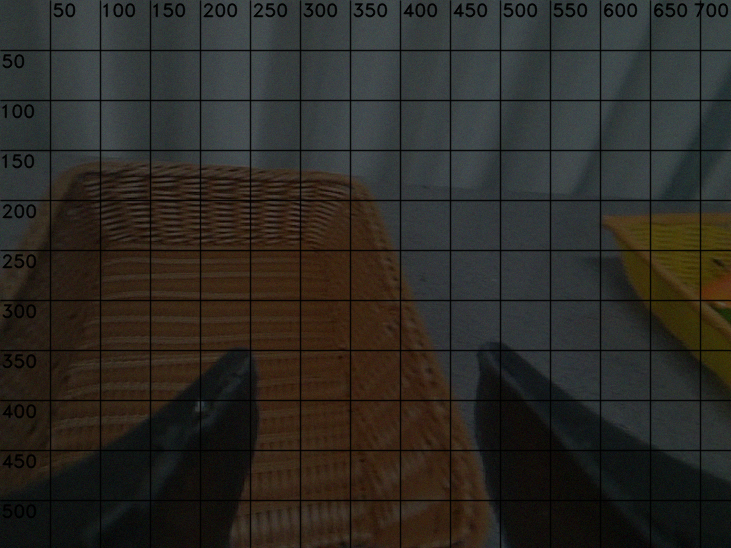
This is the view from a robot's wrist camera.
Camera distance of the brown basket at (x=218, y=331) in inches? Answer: Around 15.0 in.
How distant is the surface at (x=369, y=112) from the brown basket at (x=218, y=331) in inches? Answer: Somewhere around 14.0 in.
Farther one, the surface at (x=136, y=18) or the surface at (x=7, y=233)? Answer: That would be the surface at (x=136, y=18).
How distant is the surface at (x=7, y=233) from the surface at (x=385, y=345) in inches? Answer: 12.1 in
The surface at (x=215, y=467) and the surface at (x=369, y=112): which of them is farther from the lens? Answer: The surface at (x=369, y=112) lies farther out.
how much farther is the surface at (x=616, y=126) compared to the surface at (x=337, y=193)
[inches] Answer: It's 8.7 in farther away.
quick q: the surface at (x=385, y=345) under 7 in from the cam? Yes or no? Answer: No
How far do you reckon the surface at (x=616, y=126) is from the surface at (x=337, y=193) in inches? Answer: ~16.3 in
